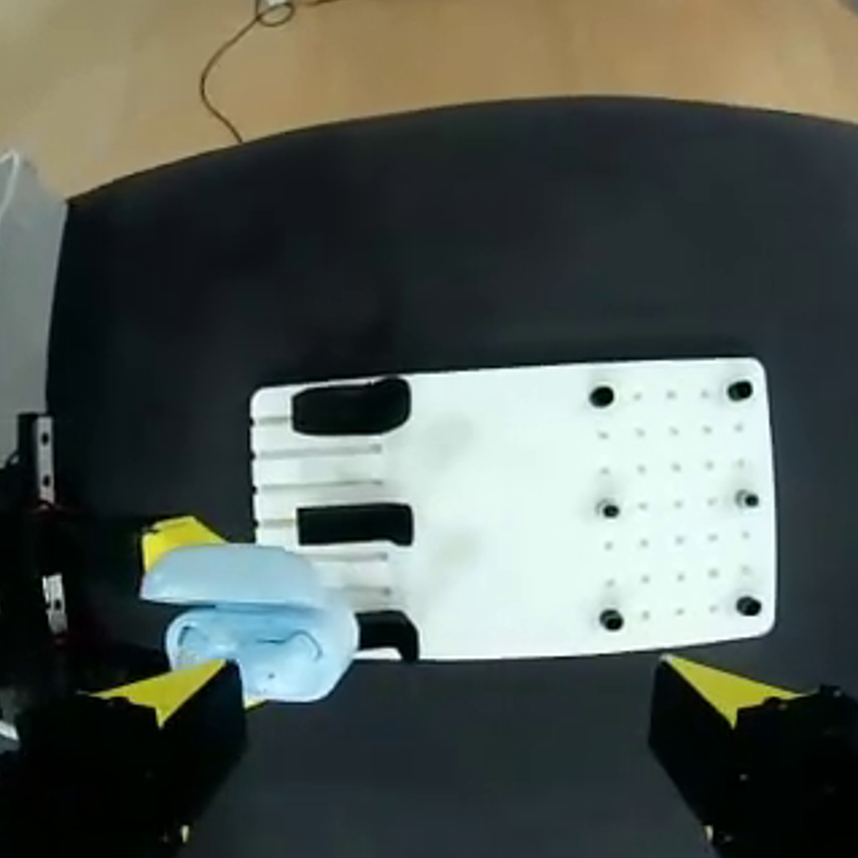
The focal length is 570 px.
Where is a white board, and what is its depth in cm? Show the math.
Pixel: (509, 466)
Edges: (508, 370), (522, 658)
Span in pixels = sqrt((522 - 508)**2 + (658 - 370)**2) = 288 px
Real span ~ 15.7 cm
Depth = focal length * real span / span in pixels = 570 * 15.7 / 288 = 31.1 cm
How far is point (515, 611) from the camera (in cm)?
30.0
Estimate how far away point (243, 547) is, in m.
0.127
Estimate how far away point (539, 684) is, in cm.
30.4
